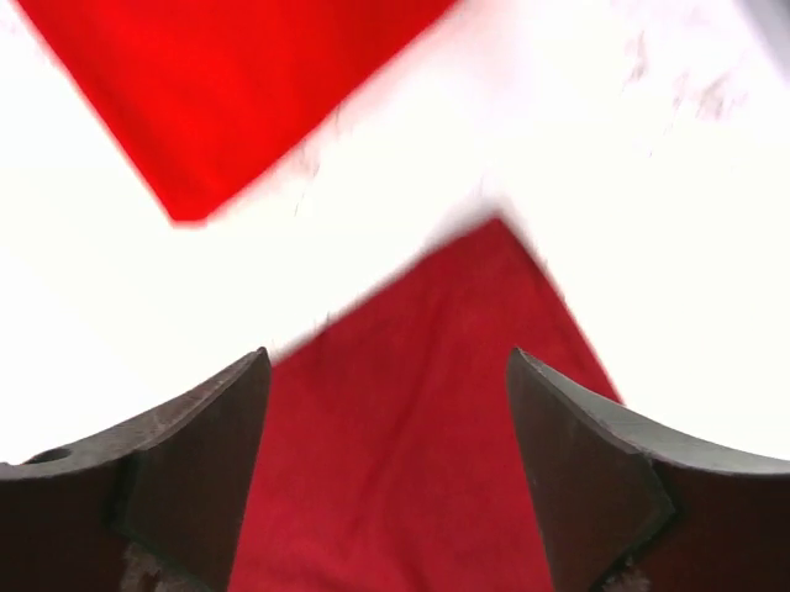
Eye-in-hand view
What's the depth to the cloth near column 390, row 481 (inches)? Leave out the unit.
10.3
